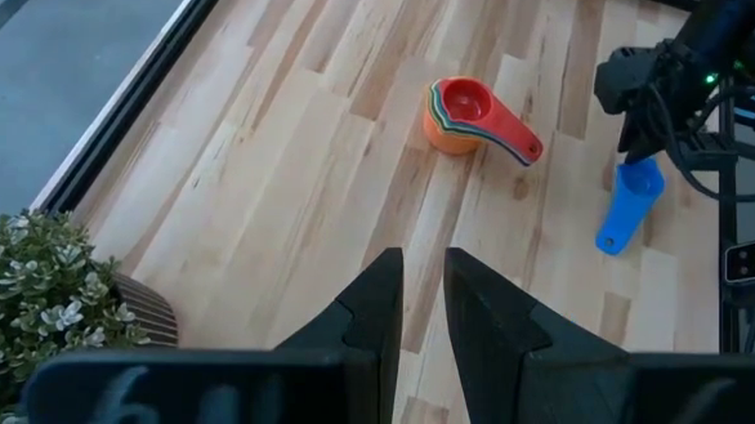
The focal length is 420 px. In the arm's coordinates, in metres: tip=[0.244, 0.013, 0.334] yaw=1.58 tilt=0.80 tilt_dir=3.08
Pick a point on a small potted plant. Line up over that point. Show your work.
Small potted plant: at (59, 306)
Going straight down, the gripper lands at: (377, 363)
Gap right in the image ≈ -0.196 m
Gap up in the image ≈ 0.018 m
Image right, in the arm's axes = (cos(yaw), sin(yaw)) = (cos(1.58), sin(1.58)) = (-0.009, 1.000)
Image up, in the arm's axes = (-sin(yaw), cos(yaw)) = (-1.000, -0.009)
Move = gap right × image right + gap up × image up = -0.196 × (-0.009, 1.000) + 0.018 × (-1.000, -0.009) = (-0.016, -0.196) m
New position = tip + move = (0.244, 0.013) + (-0.016, -0.196) = (0.228, -0.183) m
Length of the move = √((-0.016)² + (-0.196)²) = 0.197 m
Lined up to begin with (within 0.02 m)? 0.197 ≥ 0.02, so no
